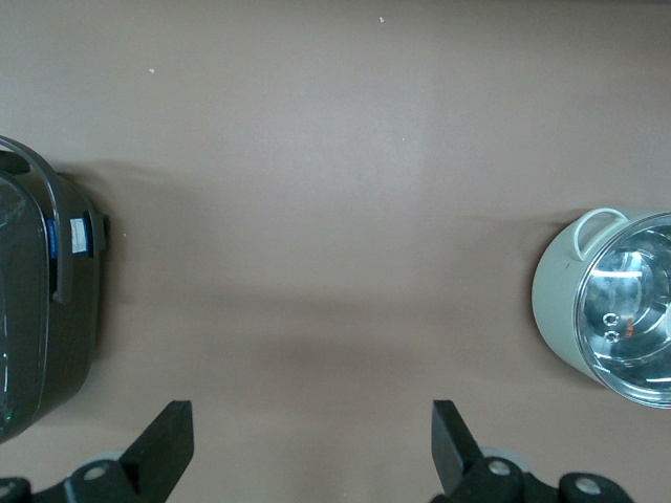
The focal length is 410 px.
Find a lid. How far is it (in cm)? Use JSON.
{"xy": [623, 299], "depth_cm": 56.2}
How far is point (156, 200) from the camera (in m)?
0.606
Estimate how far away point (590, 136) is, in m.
0.586
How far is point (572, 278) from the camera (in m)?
0.495
